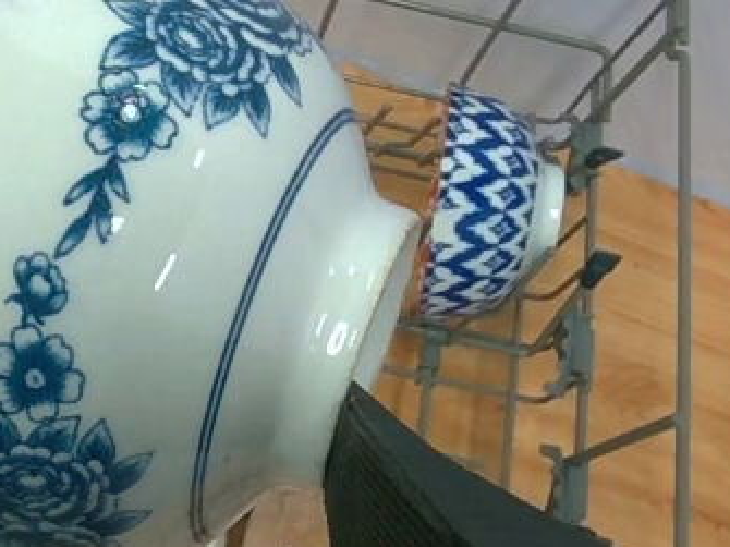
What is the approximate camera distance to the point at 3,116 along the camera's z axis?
0.343 ft

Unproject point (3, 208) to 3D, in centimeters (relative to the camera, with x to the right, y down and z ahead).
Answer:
(-4.2, -0.8, 10.3)

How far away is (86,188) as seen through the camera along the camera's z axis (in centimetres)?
10.7

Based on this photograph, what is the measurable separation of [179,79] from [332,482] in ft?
0.20

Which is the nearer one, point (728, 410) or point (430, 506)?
point (430, 506)

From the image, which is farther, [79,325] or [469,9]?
[469,9]

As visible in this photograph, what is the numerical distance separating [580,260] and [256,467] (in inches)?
17.24

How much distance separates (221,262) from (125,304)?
0.01 meters

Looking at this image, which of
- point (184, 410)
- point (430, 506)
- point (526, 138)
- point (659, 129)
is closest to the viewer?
point (430, 506)

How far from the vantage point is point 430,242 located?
426mm

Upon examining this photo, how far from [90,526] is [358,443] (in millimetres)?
37

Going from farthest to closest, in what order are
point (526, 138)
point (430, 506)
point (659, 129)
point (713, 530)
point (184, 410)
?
point (659, 129), point (713, 530), point (526, 138), point (184, 410), point (430, 506)

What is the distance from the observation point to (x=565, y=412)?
21.41 inches

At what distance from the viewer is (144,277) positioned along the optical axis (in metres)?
0.11

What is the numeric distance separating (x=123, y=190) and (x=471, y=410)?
1.455ft

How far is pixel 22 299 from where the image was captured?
10.4 centimetres

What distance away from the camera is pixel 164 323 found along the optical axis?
0.11 meters

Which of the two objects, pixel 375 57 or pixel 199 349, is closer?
pixel 199 349

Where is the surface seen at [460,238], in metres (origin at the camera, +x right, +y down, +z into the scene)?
(0.038, -0.015, 0.426)

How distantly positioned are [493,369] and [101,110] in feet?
1.49

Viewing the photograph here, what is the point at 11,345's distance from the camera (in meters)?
0.10

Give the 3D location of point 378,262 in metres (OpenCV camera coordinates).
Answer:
(0.001, -0.002, 0.137)

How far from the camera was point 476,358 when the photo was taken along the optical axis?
1.792ft
